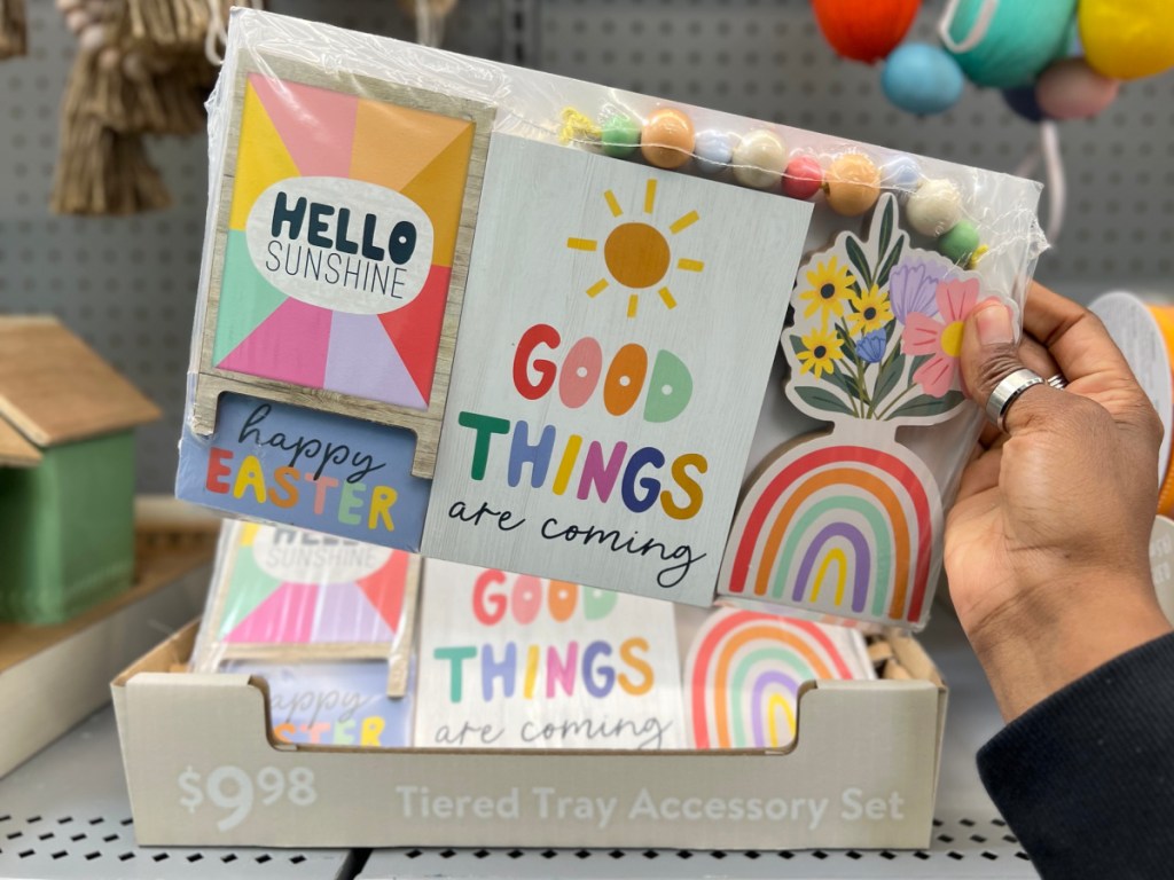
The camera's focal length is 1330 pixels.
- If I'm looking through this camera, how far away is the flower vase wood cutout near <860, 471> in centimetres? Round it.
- 47 centimetres.
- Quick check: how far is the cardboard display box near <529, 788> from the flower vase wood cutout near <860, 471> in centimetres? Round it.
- 16 centimetres.
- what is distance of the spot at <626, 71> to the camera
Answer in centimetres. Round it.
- 70 centimetres.
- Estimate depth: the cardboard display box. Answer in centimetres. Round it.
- 47 centimetres.
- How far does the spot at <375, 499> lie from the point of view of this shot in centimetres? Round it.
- 45 centimetres.
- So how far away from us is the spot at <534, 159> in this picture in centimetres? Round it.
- 44 centimetres.
